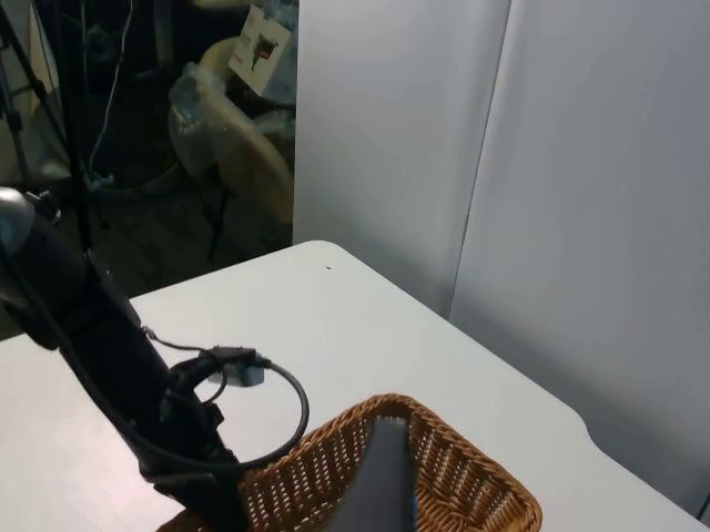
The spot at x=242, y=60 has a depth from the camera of 209.8cm.
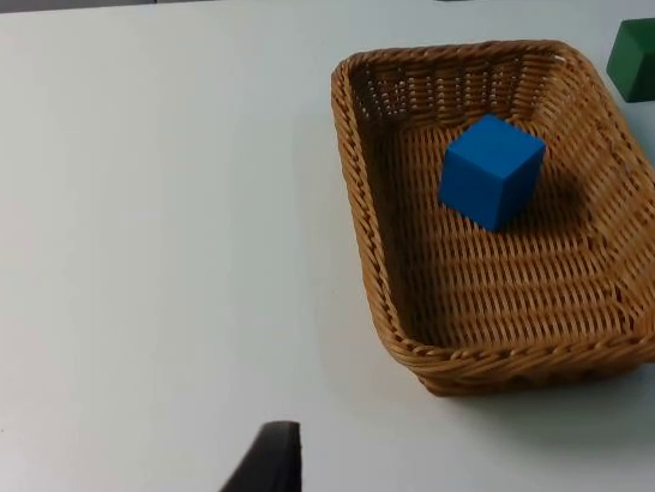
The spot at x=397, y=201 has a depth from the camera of 55.7cm.
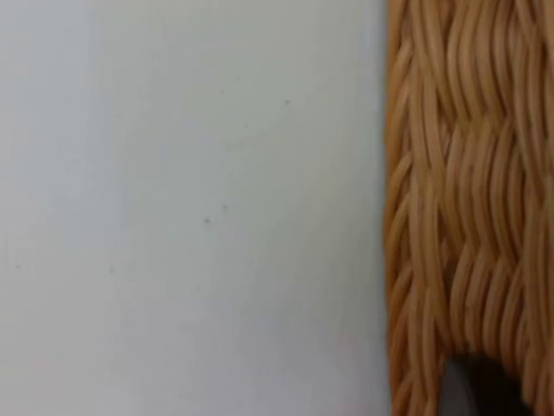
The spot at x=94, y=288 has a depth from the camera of 13.5cm.
